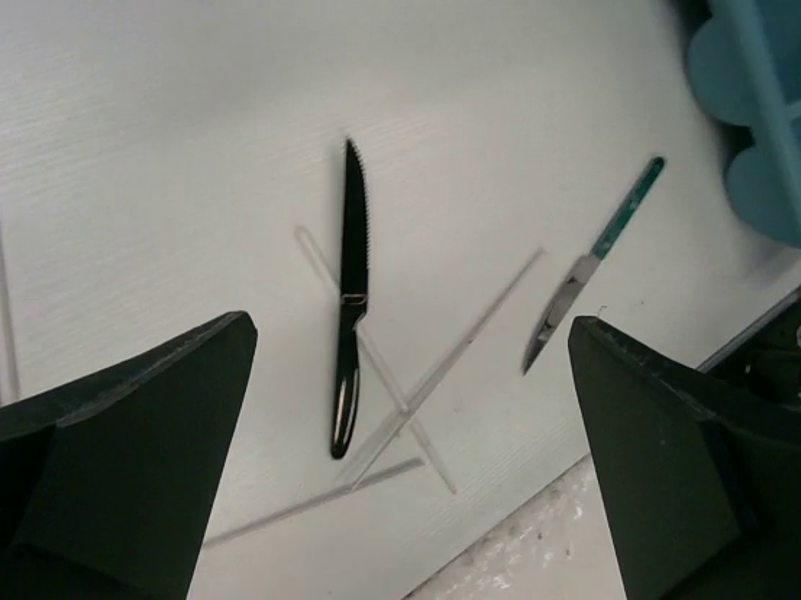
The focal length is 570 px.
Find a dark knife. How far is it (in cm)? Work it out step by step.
Position in the image: (349, 303)
Opposite edges: (345, 454), (359, 158)
Size in the image = √((359 − 345)² + (454 − 158)²) = 296 px
Real size ≈ 20.0 cm
Depth = focal length × real size / size in the image = 570 × 20.0 / 296 = 38.5 cm
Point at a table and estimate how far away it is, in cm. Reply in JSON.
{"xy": [193, 122], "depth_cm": 33.9}
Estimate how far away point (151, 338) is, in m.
0.33
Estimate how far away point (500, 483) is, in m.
0.45
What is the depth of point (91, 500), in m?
0.08
